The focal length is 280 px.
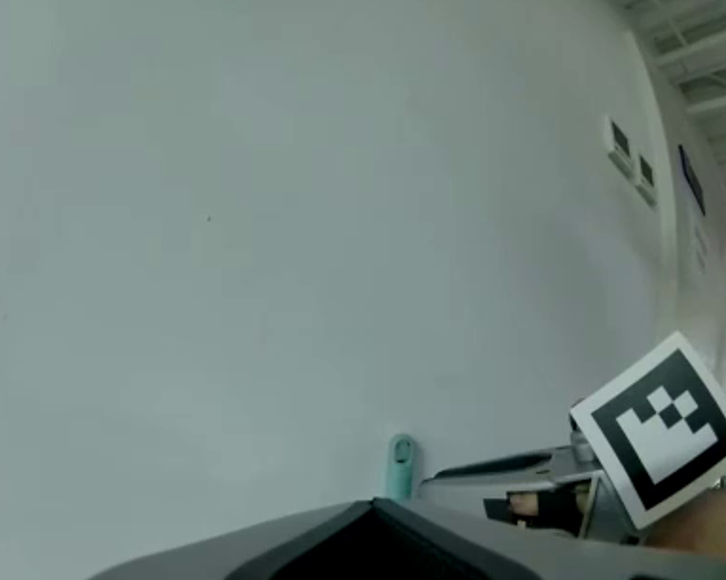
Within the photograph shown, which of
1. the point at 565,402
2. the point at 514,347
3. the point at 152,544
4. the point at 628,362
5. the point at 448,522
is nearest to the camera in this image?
the point at 448,522

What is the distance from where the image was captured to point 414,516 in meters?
0.073

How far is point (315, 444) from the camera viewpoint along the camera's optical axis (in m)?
0.197

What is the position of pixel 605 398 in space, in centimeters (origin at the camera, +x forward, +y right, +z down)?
(10.1, 11.4, 4.5)

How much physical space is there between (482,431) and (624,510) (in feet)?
0.598

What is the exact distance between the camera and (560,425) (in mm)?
294

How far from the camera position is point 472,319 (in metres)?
0.255

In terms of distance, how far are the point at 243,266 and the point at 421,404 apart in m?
0.181

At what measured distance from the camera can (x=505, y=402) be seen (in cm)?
26.2

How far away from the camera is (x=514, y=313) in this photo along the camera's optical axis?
10.81 inches

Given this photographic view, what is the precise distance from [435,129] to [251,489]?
35.0 cm

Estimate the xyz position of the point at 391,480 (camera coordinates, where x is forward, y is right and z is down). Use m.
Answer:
(0.211, 0.024, 0.165)

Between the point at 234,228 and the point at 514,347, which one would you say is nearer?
the point at 234,228

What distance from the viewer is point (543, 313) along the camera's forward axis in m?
0.290

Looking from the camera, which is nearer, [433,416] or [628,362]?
[433,416]

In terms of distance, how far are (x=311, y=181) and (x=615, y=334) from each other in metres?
0.467

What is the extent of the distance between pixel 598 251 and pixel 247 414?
18.54 inches

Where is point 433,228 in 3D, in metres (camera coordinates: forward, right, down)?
(0.249, 0.060, -0.055)

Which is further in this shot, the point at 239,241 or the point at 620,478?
the point at 239,241

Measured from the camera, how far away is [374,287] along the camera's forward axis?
22.6 centimetres

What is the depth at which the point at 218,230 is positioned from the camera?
0.194 m

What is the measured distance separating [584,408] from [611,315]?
36.3 cm

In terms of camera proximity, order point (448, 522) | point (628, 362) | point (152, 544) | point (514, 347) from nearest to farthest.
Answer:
point (448, 522), point (152, 544), point (514, 347), point (628, 362)
